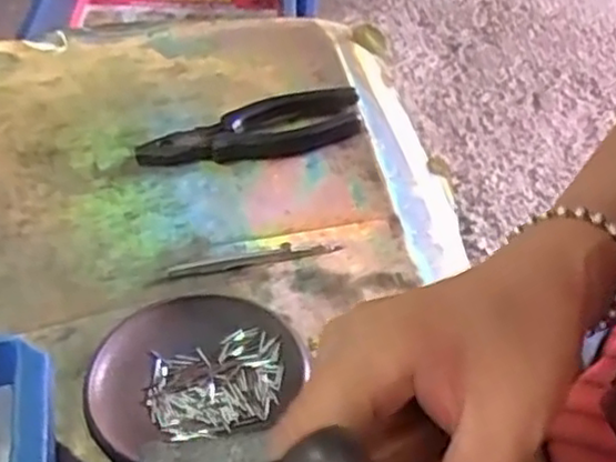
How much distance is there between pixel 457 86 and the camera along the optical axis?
154.8 cm

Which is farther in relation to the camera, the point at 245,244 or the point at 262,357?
the point at 245,244

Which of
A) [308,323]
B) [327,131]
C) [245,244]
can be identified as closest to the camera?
[308,323]

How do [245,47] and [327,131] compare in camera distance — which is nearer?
[327,131]

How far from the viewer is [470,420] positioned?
198 mm

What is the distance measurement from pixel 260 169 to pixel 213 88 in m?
0.110

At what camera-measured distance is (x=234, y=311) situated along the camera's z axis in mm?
413

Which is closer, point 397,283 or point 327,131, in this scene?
point 397,283

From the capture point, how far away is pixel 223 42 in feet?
2.069

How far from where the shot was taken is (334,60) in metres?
0.616

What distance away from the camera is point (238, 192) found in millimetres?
506

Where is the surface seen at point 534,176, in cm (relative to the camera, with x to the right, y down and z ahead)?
(41.9, -10.0, 134.8)

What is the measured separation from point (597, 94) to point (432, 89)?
33.2cm

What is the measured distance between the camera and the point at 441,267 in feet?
1.483

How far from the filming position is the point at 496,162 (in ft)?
4.521

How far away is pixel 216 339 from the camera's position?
1.332ft

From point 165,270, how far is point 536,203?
97.6 cm

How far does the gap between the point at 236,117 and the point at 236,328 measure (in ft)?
0.623

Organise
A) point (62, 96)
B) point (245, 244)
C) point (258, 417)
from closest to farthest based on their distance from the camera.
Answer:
1. point (258, 417)
2. point (245, 244)
3. point (62, 96)

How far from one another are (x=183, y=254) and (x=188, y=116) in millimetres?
137

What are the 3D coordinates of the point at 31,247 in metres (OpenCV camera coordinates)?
(-0.177, 0.012, 0.479)

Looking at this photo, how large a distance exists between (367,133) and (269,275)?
155mm

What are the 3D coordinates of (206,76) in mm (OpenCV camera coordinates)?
(-80, -122, 607)
